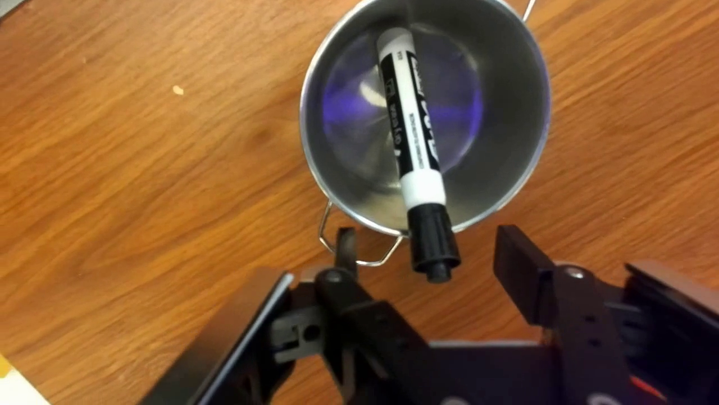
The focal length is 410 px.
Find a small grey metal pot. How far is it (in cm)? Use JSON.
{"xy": [513, 90], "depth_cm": 17.6}
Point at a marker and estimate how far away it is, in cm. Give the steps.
Location: (413, 124)
Endpoints: (396, 159), (436, 151)
Apparent size = √((436 - 396)² + (159 - 151)²) = 41 px
True size ≈ 1.6 cm
Distance from the camera = focal length · true size / apparent size = 410 · 1.6 / 41 = 16.0 cm
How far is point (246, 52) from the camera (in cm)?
21.8
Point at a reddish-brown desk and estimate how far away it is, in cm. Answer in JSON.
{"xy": [140, 179], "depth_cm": 23.5}
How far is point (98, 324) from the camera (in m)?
0.259
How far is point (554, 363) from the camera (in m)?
0.092
